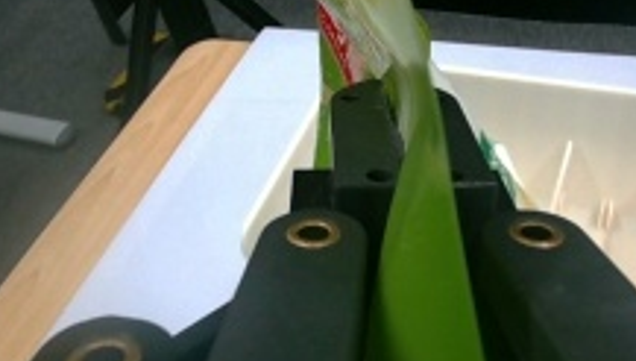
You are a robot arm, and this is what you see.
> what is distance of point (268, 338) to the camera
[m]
0.06 meters
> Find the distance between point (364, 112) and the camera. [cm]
11 centimeters
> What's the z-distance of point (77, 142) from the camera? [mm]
1627 millimeters
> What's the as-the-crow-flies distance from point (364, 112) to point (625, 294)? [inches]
2 inches
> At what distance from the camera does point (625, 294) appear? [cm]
7 centimeters
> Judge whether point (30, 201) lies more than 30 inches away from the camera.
yes
